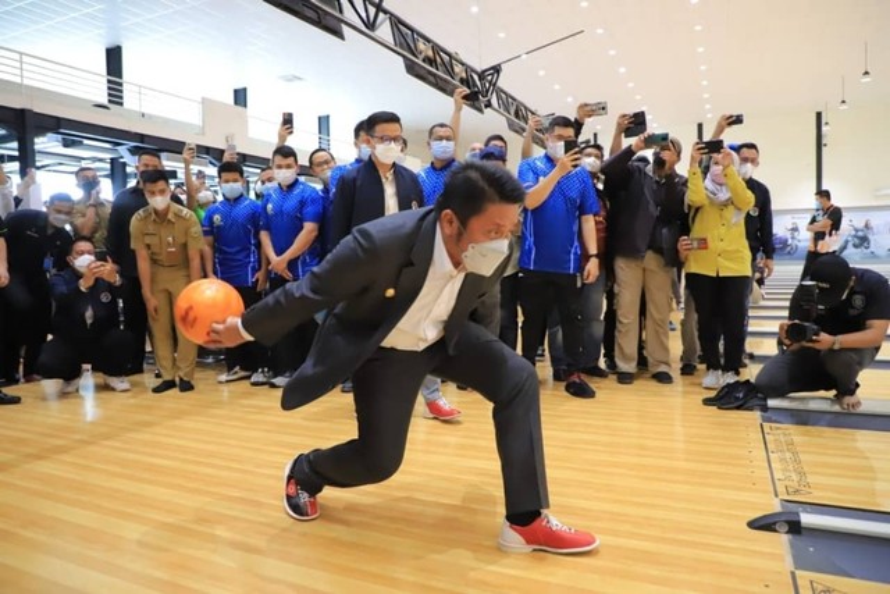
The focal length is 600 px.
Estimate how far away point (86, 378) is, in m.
4.477
